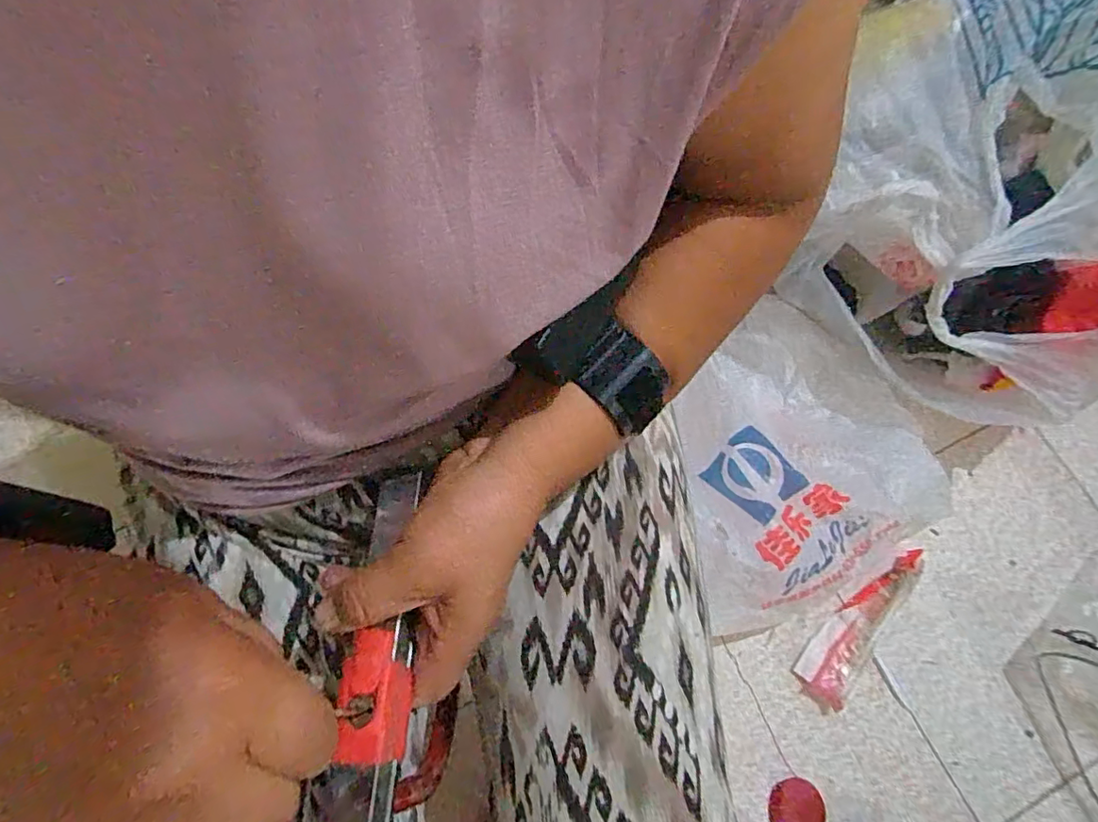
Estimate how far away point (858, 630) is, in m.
0.73
